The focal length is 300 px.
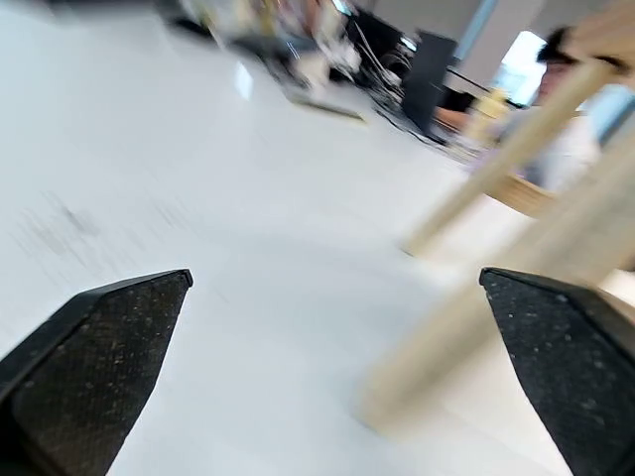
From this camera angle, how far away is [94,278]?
18.0 centimetres

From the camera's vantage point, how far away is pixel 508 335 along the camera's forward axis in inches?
3.29

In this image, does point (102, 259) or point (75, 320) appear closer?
point (75, 320)

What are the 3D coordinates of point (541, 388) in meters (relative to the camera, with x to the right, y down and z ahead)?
(0.051, 0.031, 0.071)

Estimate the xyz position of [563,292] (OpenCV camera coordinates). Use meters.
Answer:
(0.053, 0.008, 0.068)

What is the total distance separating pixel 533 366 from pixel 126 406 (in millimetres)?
97

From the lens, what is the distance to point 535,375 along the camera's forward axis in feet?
0.24

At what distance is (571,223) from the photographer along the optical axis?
0.394ft

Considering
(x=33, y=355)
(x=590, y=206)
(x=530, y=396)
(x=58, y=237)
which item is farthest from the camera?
(x=58, y=237)

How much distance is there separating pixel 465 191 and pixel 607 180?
0.19 meters

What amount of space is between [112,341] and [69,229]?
0.18 m

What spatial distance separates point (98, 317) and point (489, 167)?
0.31 meters

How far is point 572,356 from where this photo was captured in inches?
2.43

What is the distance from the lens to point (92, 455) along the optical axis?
60 mm

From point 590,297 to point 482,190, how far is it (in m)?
0.26

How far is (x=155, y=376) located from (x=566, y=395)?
99mm

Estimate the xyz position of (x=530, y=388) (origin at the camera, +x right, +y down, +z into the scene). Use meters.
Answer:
(0.051, 0.033, 0.074)

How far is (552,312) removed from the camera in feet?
0.22

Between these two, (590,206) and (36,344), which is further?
(590,206)

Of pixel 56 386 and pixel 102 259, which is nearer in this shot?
pixel 56 386

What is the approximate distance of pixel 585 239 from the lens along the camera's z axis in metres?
0.12

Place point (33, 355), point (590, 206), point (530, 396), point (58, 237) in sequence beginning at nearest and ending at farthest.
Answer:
1. point (33, 355)
2. point (530, 396)
3. point (590, 206)
4. point (58, 237)

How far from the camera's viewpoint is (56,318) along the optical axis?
61 mm
